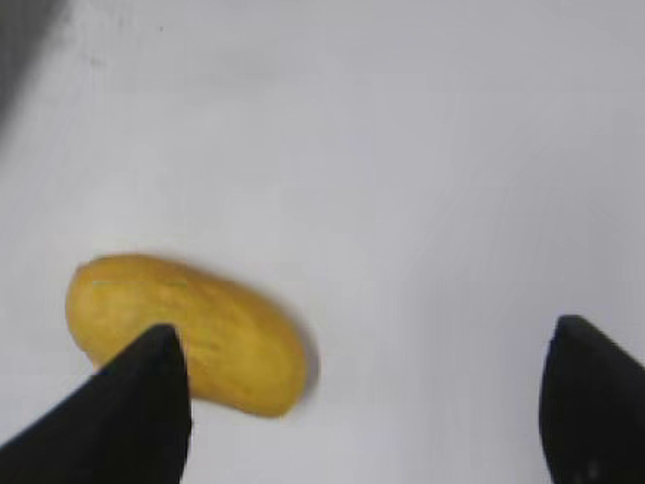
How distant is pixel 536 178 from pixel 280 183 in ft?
0.446

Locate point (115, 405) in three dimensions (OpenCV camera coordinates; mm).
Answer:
(-26, 20, 93)

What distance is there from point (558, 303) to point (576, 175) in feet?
0.227

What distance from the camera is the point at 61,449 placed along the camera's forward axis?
0.084 metres

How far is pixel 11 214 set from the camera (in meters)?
0.375

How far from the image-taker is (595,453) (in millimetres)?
98

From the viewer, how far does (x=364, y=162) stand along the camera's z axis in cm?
37.6

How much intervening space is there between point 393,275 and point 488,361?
0.068m

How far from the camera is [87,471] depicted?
8.2 cm

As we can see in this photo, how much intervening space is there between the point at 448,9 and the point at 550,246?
0.137 meters

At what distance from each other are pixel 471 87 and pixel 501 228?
0.077m

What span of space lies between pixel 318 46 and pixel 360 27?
2.4 cm

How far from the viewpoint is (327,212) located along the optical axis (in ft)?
1.236

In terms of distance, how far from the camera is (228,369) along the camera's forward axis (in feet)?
1.090

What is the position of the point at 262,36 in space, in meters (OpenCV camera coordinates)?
(-0.030, -0.106, 0.374)

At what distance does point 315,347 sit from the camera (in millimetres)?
378

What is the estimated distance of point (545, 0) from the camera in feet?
1.230

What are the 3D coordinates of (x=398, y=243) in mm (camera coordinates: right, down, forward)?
(40, 1, 378)
